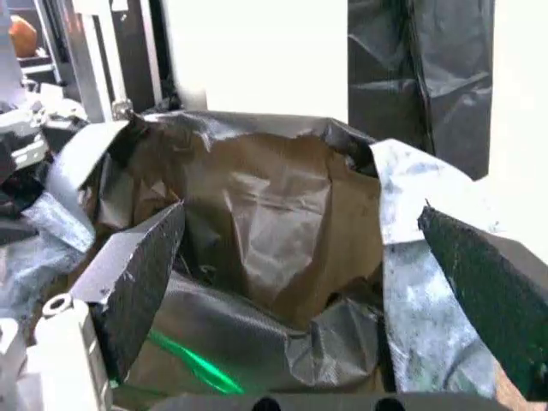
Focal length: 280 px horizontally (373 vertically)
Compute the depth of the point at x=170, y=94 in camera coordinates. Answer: 122.9 cm
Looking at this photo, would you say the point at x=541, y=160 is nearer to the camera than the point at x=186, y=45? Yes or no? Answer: yes
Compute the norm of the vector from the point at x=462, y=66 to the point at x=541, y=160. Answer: 15.1 cm
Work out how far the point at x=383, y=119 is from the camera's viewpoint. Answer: 46.3 cm
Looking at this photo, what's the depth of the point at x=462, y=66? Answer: 39.6 cm
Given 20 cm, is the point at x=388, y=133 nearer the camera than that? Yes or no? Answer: no
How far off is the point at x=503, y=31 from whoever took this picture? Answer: 38.7 cm
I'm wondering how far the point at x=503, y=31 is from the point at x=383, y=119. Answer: 17.6 cm
